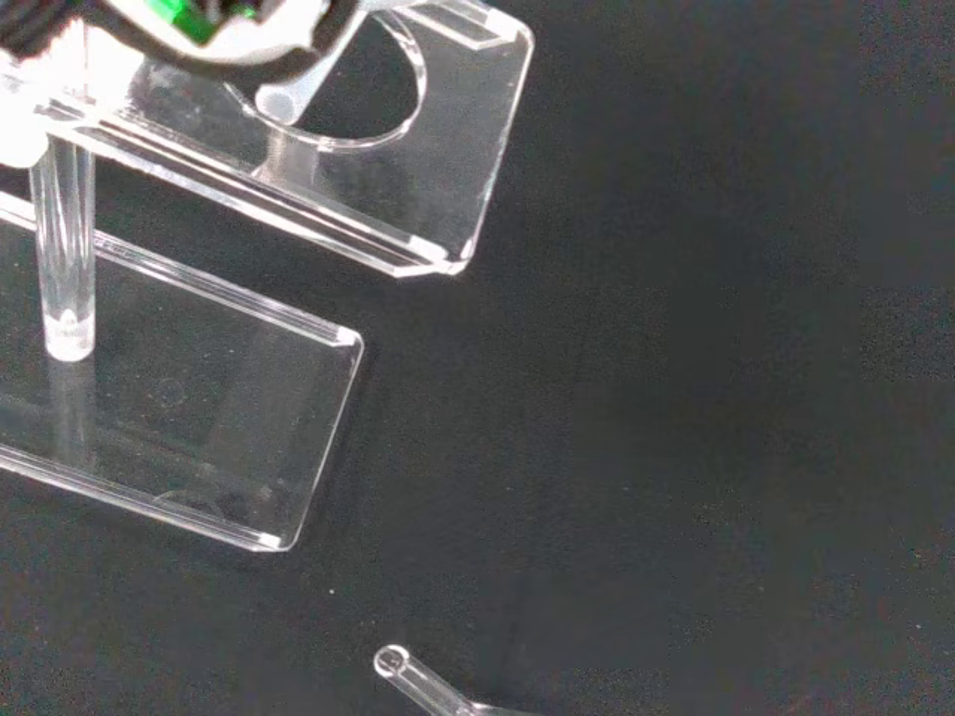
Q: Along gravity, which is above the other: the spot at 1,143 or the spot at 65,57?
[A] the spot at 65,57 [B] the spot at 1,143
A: A
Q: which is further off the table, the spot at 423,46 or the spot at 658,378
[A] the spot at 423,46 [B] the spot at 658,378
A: A
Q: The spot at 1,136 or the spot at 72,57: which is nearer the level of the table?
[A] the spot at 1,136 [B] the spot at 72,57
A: A
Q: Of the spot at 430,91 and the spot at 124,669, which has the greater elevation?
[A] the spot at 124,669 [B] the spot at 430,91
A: B
